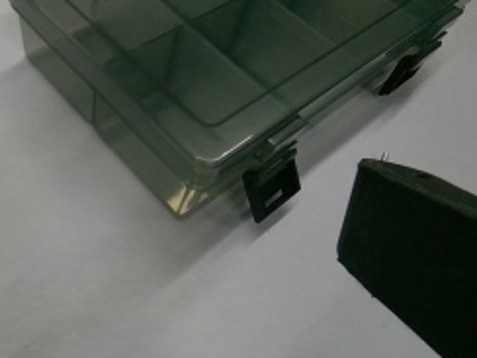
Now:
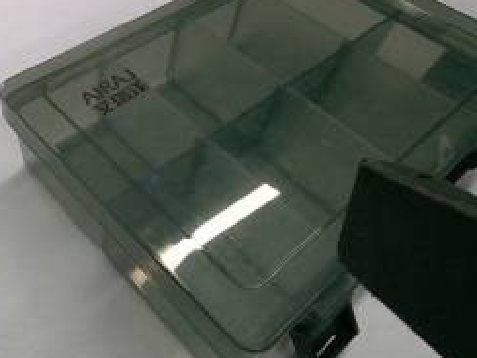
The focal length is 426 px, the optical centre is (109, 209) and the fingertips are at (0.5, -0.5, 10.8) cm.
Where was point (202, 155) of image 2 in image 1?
[180, 36]
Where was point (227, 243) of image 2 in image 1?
[196, 96]
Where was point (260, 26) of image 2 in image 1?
out of view
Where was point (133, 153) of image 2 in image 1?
[122, 30]
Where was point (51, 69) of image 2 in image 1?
out of view
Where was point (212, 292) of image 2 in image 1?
[179, 126]
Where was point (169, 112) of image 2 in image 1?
[153, 0]
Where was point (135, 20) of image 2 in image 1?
out of view
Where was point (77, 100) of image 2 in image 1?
out of view
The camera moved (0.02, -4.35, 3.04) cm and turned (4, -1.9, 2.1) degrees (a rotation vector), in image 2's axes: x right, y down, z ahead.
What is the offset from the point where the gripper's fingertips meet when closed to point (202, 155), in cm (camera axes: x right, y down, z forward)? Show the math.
Same point in image 1: (180, 36)
Lens distortion: small
With the camera's turn undone = (180, 36) rotated by (-4, 1.9, -2.1) degrees = (187, 66)
Parallax in y = 66 - 155 = -89 px
Pixels from centre = 66 - 209 = -143 px
Depth = (focal length * move down - pixels from centre * move ahead) / parallax = (426 * (-4.35) - (-143) * 3.04) / (-89) = (-1853.1 - (-434.72)) / (-89) = -1418.38 / (-89) = 15.9 cm
Right of the camera = (x - centre x) * depth / focal length = (202 - 109) * 15.9 / 426 = 3.5 cm
Down from the camera = (y - centre y) * depth / focal length = (155 - 209) * 15.9 / 426 = -2.0 cm
Offset = (right, down, depth) - fingertips = (3.5, -2.0, 15.9) - (0.5, -0.5, 10.8) = (3.0, -1.5, 5.1) cm
Between the fingers? no
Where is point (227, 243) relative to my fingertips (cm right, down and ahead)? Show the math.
Same point in image 1: (196, 96)
Lens distortion: small
With the camera's turn undone = (196, 96) rotated by (-4, 1.9, -2.1) degrees = (206, 123)
Parallax in y = 123 - 243 = -120 px
Pixels from centre = 123 - 209 = -86 px
Depth = (focal length * move down - pixels from centre * move ahead) / parallax = (426 * (-4.35) - (-86) * 3.04) / (-120) = (-1853.1 - (-261.44)) / (-120) = -1591.66 / (-120) = 13.3 cm
Right of the camera = (x - centre x) * depth / focal length = (227 - 109) * 13.3 / 426 = 3.7 cm
Down from the camera = (y - centre y) * depth / focal length = (243 - 209) * 13.3 / 426 = 1.1 cm
Offset = (right, down, depth) - fingertips = (3.7, 1.1, 13.3) - (0.5, -0.5, 10.8) = (3.2, 1.6, 2.5) cm
Between the fingers? no
